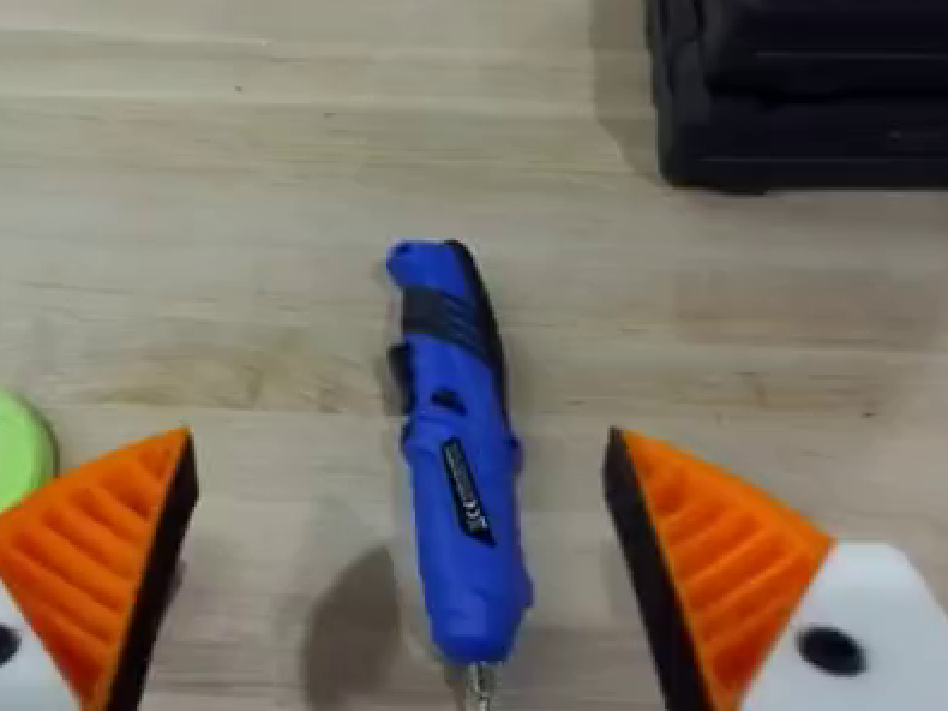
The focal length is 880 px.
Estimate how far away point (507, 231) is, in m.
0.47
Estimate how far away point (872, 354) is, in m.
0.45
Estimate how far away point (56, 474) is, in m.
0.43
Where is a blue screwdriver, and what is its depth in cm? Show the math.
Location: (447, 356)
Edges: (432, 242), (494, 692)
Apparent size = sqrt((494 - 432)^2 + (692 - 242)^2) = 454 px
Real size: about 21.3 cm
Distance = focal length * real size / apparent size = 880 * 21.3 / 454 = 41.3 cm
